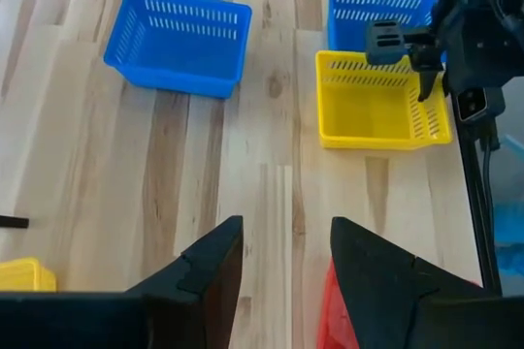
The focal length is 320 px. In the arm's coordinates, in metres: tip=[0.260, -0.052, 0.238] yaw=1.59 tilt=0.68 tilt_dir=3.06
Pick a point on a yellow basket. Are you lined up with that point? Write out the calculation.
Yellow basket: pixel (373, 115)
Where the gripper would land if lowered vertically: (254, 268)
Error right in the image ≈ 0.160 m
Error up in the image ≈ 0.201 m
Image right, in the arm's axes = (cos(yaw), sin(yaw)) = (cos(1.59), sin(1.59)) = (-0.019, 1.000)
Image up, in the arm's axes = (-sin(yaw), cos(yaw)) = (-1.000, -0.019)
Move = error right × image right + error up × image up = 0.160 × (-0.019, 1.000) + 0.201 × (-1.000, -0.019) = (-0.204, 0.156) m
Target = tip + move = (0.260, -0.052) + (-0.204, 0.156) = (0.056, 0.104) m
Distance to move = √((-0.204)² + 0.156²) = 0.257 m
Lined up (within 0.02 m)? 0.257 ≥ 0.02, so no
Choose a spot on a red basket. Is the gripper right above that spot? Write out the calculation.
Red basket: pixel (336, 333)
Where the gripper would land if lowered vertically: (254, 268)
Error right in the image ≈ 0.089 m
Error up in the image ≈ -0.067 m
Image right, in the arm's axes = (cos(yaw), sin(yaw)) = (cos(1.59), sin(1.59)) = (-0.019, 1.000)
Image up, in the arm's axes = (-sin(yaw), cos(yaw)) = (-1.000, -0.019)
Move = error right × image right + error up × image up = 0.089 × (-0.019, 1.000) + (-0.067) × (-1.000, -0.019) = (0.065, 0.090) m
Target = tip + move = (0.260, -0.052) + (0.065, 0.090) = (0.325, 0.038) m
Distance to move = √(0.065² + 0.090²) = 0.111 m
Lined up (within 0.02 m)? 0.111 ≥ 0.02, so no
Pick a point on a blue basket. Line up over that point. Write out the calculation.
Blue basket: pixel (177, 47)
Where the gripper would land if lowered vertically: (254, 268)
Error right in the image ≈ -0.109 m
Error up in the image ≈ 0.288 m
Image right, in the arm's axes = (cos(yaw), sin(yaw)) = (cos(1.59), sin(1.59)) = (-0.019, 1.000)
Image up, in the arm's axes = (-sin(yaw), cos(yaw)) = (-1.000, -0.019)
Move = error right × image right + error up × image up = -0.109 × (-0.019, 1.000) + 0.288 × (-1.000, -0.019) = (-0.286, -0.114) m
Target = tip + move = (0.260, -0.052) + (-0.286, -0.114) = (-0.026, -0.166) m
Distance to move = √((-0.286)² + (-0.114)²) = 0.308 m
Lined up before moving (within 0.02 m)? 0.308 ≥ 0.02, so no
